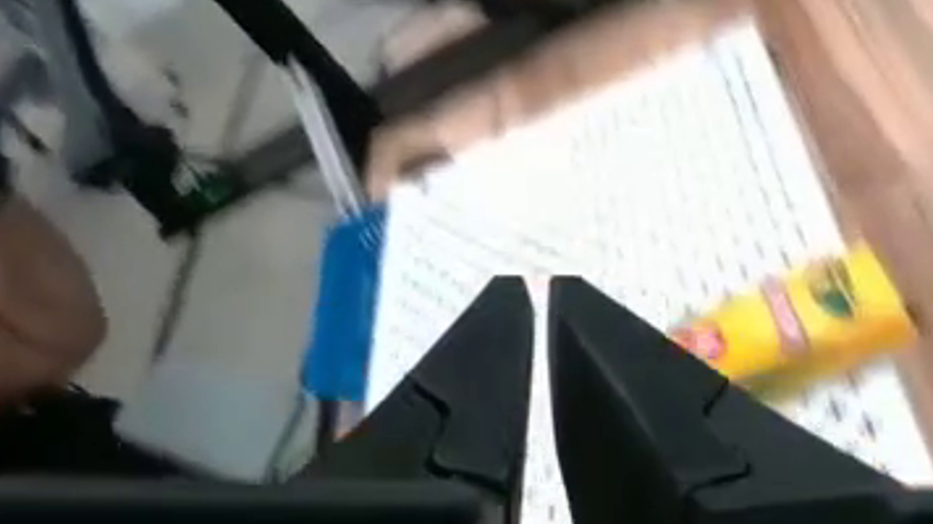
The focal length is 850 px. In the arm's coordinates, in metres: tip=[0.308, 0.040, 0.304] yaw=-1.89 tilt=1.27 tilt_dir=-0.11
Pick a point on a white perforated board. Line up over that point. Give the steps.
White perforated board: pixel (601, 200)
Spot straight below the gripper: below the image
Offset right in the image ≈ -0.055 m
Offset up in the image ≈ 0.212 m
Image right, in the arm's axes = (cos(yaw), sin(yaw)) = (cos(-1.89), sin(-1.89)) = (-0.314, -0.949)
Image up, in the arm's axes = (-sin(yaw), cos(yaw)) = (0.949, -0.314)
Move = offset right * image right + offset up * image up = -0.055 * (-0.314, -0.949) + 0.212 * (0.949, -0.314) = (0.218, -0.014) m
Goal = tip + move = (0.308, 0.040) + (0.218, -0.014) = (0.526, 0.026) m
Length of the move = sqrt(0.218^2 + (-0.014)^2) = 0.218 m
Lined up before moving (within 0.02 m)? 0.218 >= 0.02, so no
